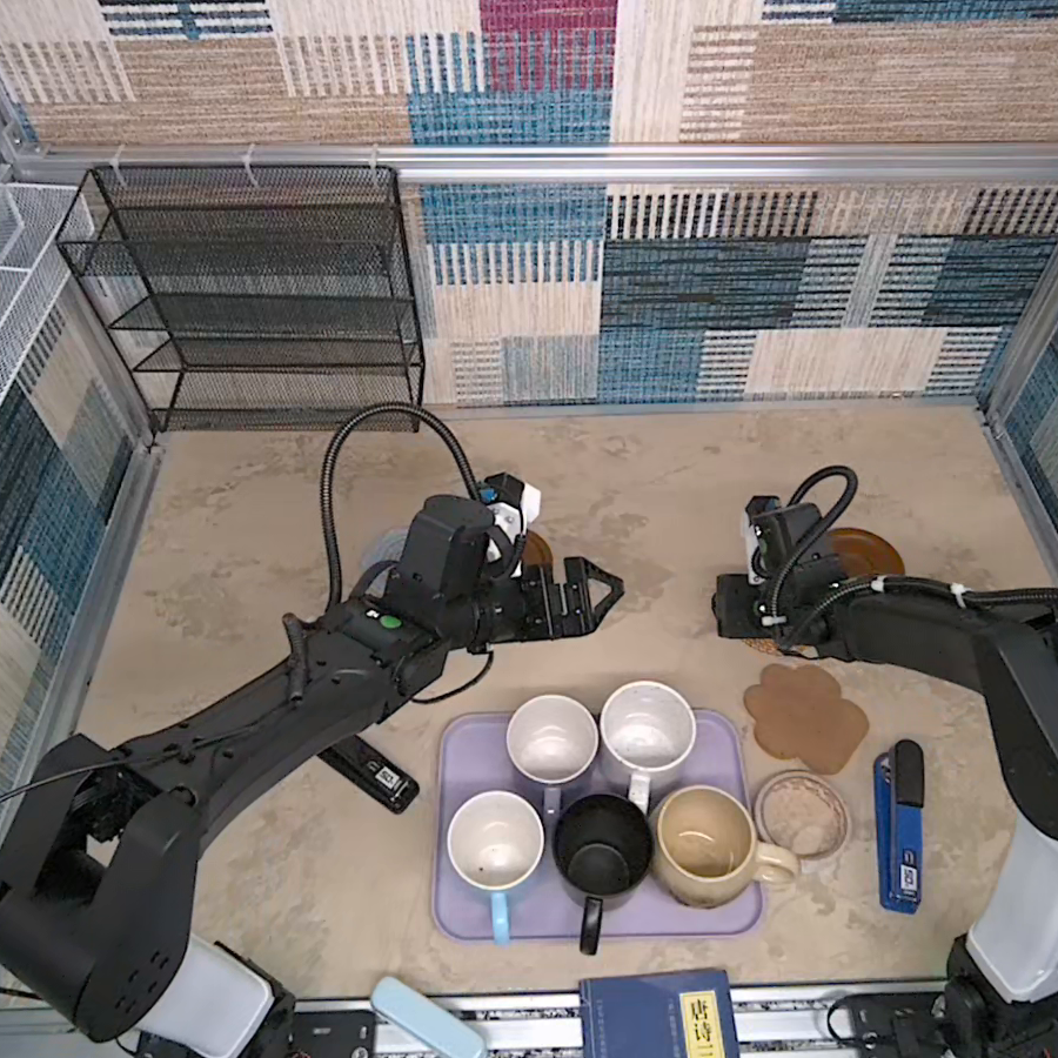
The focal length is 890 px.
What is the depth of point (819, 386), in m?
1.255
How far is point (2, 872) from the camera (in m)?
0.453
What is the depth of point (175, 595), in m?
1.050
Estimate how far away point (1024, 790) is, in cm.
53.7
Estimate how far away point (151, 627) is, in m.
1.027
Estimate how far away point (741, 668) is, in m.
0.984
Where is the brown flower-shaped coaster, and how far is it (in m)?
(801, 714), 0.934 m
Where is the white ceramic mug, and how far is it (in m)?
(649, 730), 0.911 m
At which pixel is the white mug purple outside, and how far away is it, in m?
(553, 741), 0.900 m
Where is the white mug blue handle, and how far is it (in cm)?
(495, 839), 84.9 cm
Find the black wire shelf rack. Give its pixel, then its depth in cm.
(239, 295), 111.3 cm
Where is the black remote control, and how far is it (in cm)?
(384, 783), 86.5 cm
